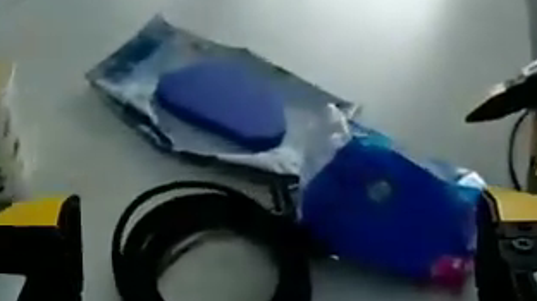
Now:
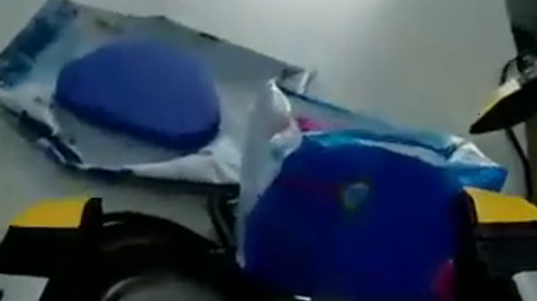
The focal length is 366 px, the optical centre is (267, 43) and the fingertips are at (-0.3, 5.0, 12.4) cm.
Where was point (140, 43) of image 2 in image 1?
[226, 66]
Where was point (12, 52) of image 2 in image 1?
[120, 57]
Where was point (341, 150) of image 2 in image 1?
[375, 152]
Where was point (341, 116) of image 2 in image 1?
[379, 137]
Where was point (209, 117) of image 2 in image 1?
[277, 128]
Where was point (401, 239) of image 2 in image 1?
[413, 225]
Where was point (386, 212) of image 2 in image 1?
[403, 209]
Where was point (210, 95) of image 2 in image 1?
[280, 112]
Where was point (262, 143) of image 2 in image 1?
[317, 149]
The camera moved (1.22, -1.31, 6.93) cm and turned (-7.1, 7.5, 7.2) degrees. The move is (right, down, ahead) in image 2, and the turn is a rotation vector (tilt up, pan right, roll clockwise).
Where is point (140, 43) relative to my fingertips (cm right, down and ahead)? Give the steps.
Match in image 1: (226, 66)
Lens distortion: too large to triangulate
Depth by eye ~ 25.2 cm
Right of the camera ~ -9.2 cm
Down from the camera ~ 0.0 cm
Offset = (right, down, depth) - fingertips = (-9.2, 0.0, 25.2) - (-0.3, 5.0, 12.4) = (-8.9, -5.0, 12.8) cm
Is that point where the fingertips would close? no
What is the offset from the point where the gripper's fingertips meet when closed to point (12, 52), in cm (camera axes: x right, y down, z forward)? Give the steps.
Match in image 1: (120, 57)
Lens distortion: too large to triangulate
Depth by eye ~ 20.9 cm
Right of the camera ~ -17.7 cm
Down from the camera ~ 0.6 cm
Offset = (right, down, depth) - fingertips = (-17.7, 0.6, 20.9) - (-0.3, 5.0, 12.4) = (-17.4, -4.4, 8.5) cm
Is that point where the fingertips would close? no
